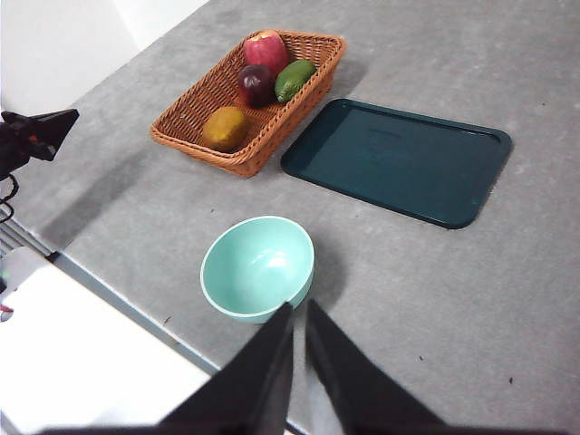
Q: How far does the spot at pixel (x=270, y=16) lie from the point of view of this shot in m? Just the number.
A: 0.874
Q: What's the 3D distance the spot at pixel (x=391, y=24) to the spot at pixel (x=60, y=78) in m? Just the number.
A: 1.188
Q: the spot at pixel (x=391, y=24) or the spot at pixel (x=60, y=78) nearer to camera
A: spot at pixel (x=391, y=24)
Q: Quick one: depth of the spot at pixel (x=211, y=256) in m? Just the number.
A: 0.420
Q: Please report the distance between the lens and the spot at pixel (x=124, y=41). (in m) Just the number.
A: 1.497
